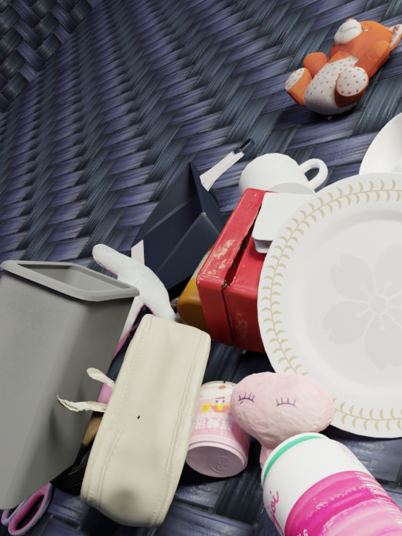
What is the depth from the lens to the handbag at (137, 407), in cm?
72.5
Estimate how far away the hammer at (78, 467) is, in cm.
88.0
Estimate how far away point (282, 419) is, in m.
0.62
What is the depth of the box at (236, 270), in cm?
78.6
